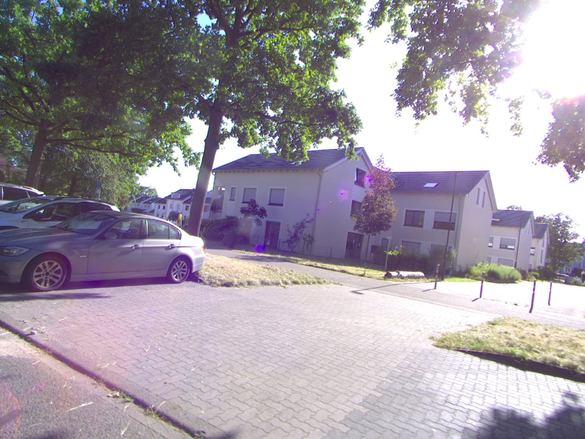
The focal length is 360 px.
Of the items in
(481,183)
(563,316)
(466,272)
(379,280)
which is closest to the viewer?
(563,316)

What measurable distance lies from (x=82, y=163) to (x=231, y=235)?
1821 centimetres

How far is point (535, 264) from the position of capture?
6402 centimetres

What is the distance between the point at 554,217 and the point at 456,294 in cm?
7887

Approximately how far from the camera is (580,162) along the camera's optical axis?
24.7ft

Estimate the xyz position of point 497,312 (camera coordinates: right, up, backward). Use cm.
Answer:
(601, -263, -1059)

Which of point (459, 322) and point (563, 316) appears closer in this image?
point (459, 322)

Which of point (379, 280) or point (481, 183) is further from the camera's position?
point (481, 183)

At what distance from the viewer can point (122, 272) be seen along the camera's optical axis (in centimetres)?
695

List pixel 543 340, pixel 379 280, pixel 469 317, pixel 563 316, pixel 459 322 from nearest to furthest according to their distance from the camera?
pixel 543 340
pixel 459 322
pixel 469 317
pixel 563 316
pixel 379 280

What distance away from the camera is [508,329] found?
7.35m

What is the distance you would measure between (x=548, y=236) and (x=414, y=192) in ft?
173

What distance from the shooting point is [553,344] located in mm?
6297

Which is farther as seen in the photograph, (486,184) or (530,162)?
(486,184)

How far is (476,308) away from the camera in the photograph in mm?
10948

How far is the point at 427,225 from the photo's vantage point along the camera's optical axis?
108 ft

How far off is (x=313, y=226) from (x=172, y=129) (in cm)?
1594

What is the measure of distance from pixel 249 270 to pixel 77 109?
10.9m

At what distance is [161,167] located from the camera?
74.3ft

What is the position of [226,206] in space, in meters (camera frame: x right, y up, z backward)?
(-6.80, 1.26, -37.15)

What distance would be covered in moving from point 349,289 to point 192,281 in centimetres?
498

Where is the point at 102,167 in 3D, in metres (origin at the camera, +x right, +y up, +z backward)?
(-20.12, 5.26, -38.16)

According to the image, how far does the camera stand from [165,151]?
871 inches
